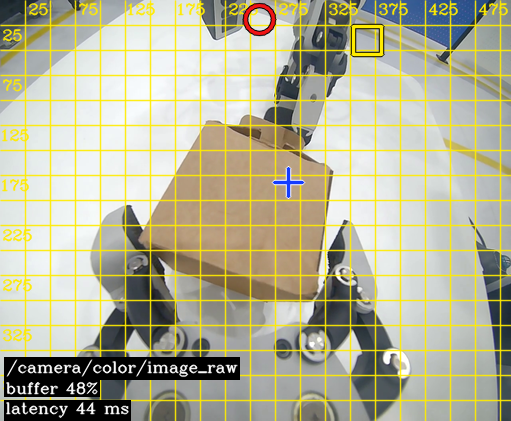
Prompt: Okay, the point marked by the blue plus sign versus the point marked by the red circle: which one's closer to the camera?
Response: point marked by the blue plus sign

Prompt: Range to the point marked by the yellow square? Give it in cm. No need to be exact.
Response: 189

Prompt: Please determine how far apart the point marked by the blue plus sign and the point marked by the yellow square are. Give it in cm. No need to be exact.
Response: 287

